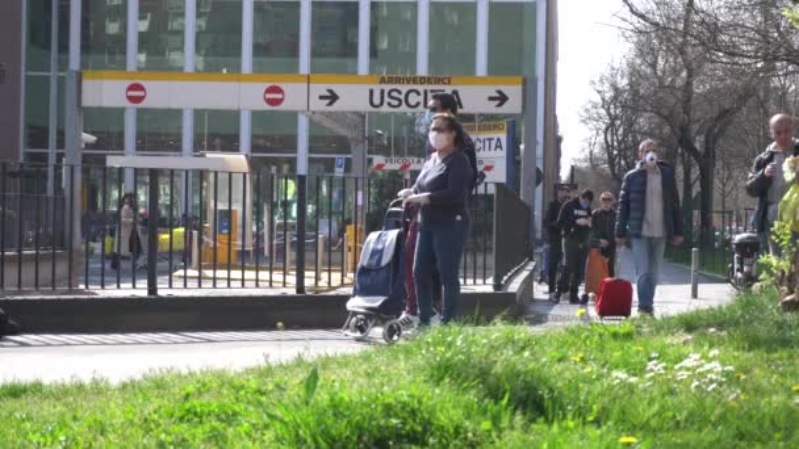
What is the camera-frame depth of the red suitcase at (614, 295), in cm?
1024.2
